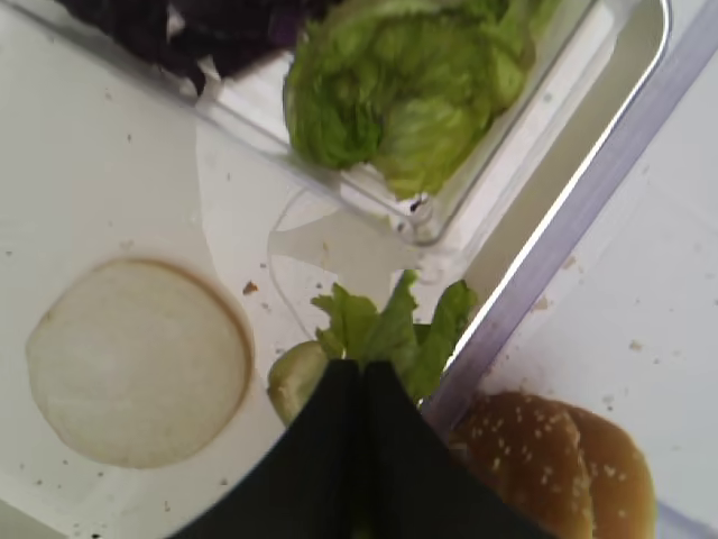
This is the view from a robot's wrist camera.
Does the gap between the lens and pixel (701, 493) exceed 51 cm? No
I'd like the distance from the camera to pixel (282, 227). Report lengths in cm. 24.6
Now determine: pixel (605, 234) or pixel (401, 498), which is farther from the camera? pixel (605, 234)
